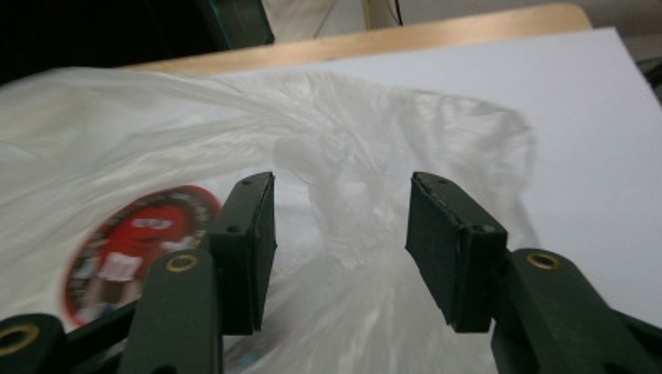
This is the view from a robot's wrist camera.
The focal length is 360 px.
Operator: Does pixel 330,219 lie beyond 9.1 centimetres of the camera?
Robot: yes
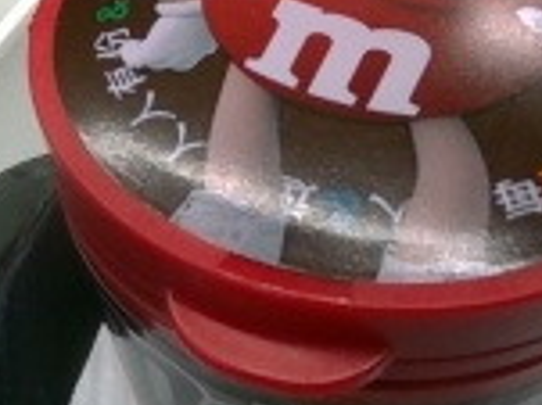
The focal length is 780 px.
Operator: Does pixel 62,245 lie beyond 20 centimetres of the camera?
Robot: no
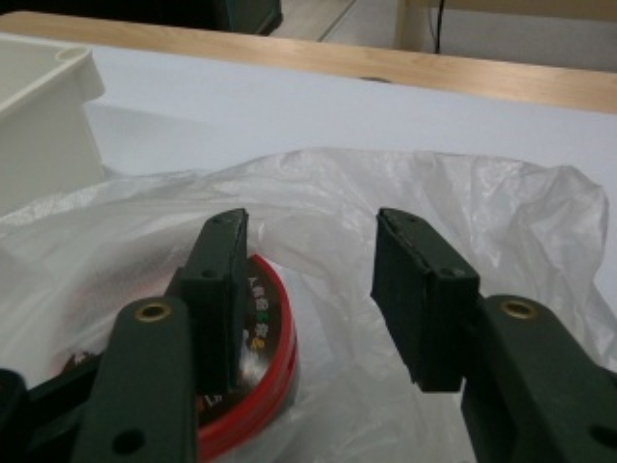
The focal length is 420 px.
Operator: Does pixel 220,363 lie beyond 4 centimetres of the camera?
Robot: yes
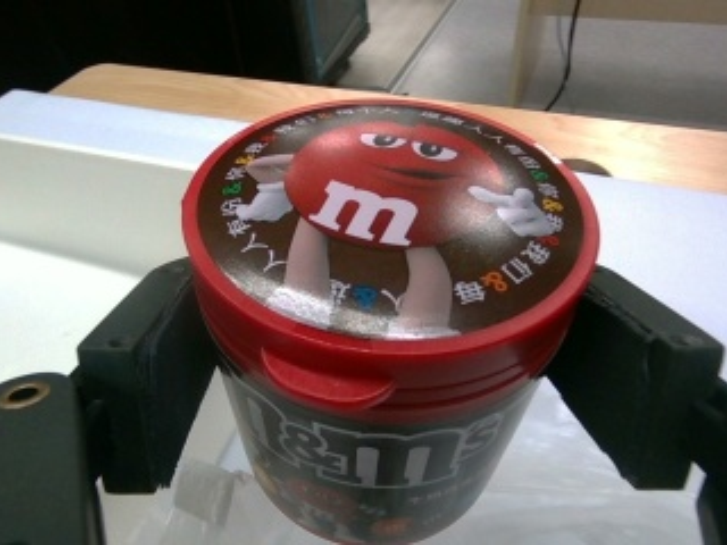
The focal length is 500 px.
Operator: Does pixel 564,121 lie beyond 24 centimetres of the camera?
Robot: yes
